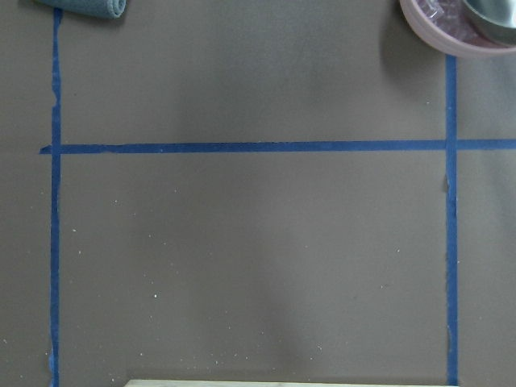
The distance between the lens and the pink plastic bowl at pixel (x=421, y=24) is 306 millimetres.
